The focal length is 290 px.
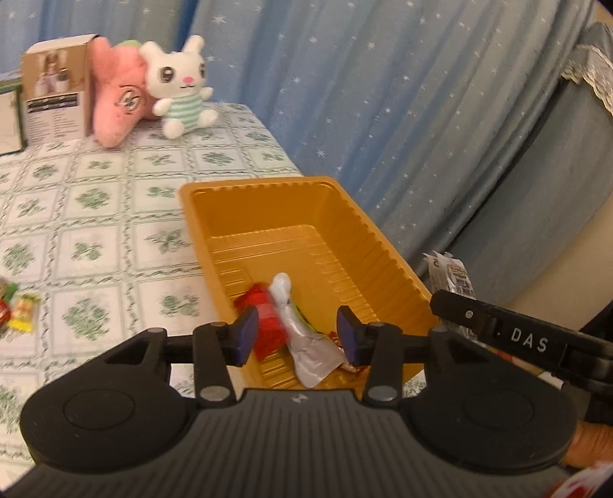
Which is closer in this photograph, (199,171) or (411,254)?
(199,171)

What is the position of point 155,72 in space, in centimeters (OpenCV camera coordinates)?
(-24.1, -28.6, 37.5)

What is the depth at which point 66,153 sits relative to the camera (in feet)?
1.15

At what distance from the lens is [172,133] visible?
1.440 feet

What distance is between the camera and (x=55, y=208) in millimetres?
275

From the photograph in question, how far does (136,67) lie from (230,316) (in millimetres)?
469

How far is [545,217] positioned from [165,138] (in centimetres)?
113.5

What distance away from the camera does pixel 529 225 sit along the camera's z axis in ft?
2.54

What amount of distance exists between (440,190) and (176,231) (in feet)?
3.24

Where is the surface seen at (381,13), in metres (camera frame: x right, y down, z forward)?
(0.221, -0.614, 0.566)

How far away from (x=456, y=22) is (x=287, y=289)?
92.1 cm

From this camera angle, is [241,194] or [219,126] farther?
[219,126]

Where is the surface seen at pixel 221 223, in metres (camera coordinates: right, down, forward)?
(-0.093, -0.022, 0.334)

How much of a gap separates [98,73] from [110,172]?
205 millimetres

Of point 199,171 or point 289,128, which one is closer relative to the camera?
point 199,171

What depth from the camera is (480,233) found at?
39.08 inches

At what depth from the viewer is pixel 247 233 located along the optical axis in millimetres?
361

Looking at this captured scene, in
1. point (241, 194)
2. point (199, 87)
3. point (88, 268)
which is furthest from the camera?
point (199, 87)

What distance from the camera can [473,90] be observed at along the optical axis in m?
0.76

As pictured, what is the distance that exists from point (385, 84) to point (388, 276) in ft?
2.23

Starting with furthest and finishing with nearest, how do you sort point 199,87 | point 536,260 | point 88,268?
point 536,260, point 199,87, point 88,268

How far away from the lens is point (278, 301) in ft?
0.88

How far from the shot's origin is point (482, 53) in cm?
67.0
